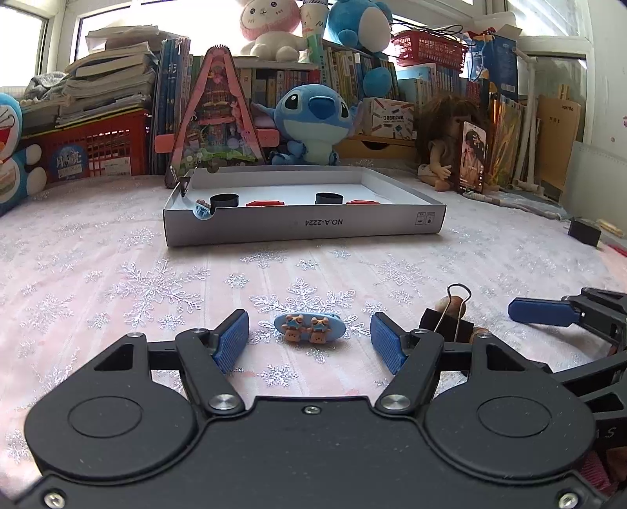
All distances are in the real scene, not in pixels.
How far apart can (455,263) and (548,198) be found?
2.345 ft

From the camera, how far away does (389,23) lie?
62.7 centimetres

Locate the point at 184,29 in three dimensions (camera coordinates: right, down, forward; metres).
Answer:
(-0.348, -0.596, 0.579)

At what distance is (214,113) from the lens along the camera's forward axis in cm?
44.4

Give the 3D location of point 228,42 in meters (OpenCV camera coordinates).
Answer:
(-0.221, -0.544, 0.614)

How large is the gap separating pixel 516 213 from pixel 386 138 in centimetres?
34.5

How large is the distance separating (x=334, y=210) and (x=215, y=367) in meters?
0.215

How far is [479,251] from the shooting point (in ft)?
0.948

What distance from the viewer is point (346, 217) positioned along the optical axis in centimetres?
27.9

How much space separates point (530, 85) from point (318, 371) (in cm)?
102.0

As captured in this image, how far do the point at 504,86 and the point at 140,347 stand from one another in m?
1.007

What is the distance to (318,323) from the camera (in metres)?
0.147

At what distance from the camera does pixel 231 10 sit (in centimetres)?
58.6

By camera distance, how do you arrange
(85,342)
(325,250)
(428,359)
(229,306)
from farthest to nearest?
(325,250) → (229,306) → (85,342) → (428,359)

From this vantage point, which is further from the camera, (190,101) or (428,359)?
(190,101)

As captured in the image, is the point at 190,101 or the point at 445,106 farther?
the point at 445,106

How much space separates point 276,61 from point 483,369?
68.1 cm

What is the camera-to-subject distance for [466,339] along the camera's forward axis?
15.0 centimetres

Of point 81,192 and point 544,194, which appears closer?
point 81,192

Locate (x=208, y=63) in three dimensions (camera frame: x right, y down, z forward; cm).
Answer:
(-16.7, -29.7, 38.4)

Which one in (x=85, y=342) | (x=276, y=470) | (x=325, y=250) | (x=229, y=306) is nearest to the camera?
(x=276, y=470)

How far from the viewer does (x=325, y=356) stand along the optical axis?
0.479 ft

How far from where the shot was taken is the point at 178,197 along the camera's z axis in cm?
32.0
